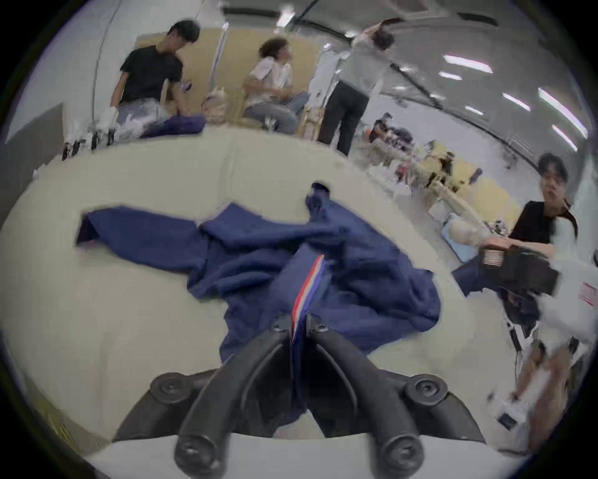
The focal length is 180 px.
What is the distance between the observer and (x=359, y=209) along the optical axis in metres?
0.482

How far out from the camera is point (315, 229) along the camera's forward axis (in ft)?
0.843

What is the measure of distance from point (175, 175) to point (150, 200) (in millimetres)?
111

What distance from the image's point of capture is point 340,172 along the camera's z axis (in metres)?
0.677

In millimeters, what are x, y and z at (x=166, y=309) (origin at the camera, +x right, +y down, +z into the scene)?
(-160, 83, 164)

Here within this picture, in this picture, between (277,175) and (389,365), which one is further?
(277,175)

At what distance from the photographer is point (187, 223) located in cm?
24.3

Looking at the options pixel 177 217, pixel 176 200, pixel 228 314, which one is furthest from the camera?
pixel 176 200

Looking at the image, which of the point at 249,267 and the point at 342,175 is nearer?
the point at 249,267

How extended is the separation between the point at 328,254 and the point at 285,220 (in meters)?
0.123

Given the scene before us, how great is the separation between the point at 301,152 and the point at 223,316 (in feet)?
2.449

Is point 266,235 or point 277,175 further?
point 277,175

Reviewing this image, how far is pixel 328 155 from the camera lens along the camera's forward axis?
843mm

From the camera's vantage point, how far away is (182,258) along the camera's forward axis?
0.207 metres

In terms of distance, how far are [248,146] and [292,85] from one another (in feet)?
4.340

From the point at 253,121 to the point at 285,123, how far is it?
0.988ft

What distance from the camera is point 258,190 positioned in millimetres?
394

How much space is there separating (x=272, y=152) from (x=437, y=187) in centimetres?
282.2

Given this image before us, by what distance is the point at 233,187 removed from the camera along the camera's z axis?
0.373 metres

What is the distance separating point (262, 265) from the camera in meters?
0.218

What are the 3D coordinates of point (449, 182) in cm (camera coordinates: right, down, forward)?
(278.5, -107.1, 236.8)

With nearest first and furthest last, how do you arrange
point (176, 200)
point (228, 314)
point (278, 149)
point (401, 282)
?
point (228, 314) → point (401, 282) → point (176, 200) → point (278, 149)

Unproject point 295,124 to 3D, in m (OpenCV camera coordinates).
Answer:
(-0.027, -0.882, 1.165)
